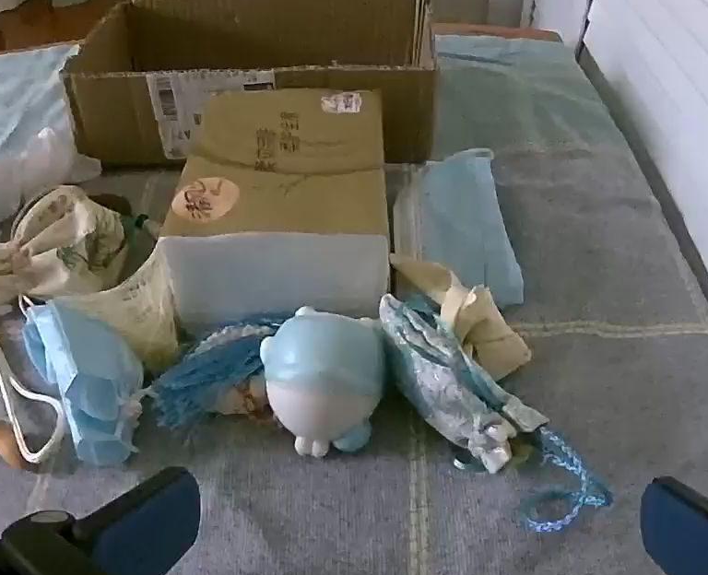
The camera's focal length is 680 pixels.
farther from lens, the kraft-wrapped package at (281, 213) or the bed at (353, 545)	kraft-wrapped package
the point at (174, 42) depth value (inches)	19.2
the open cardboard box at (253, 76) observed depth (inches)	14.6
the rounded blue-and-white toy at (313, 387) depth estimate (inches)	9.7
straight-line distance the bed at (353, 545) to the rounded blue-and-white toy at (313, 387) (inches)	2.3
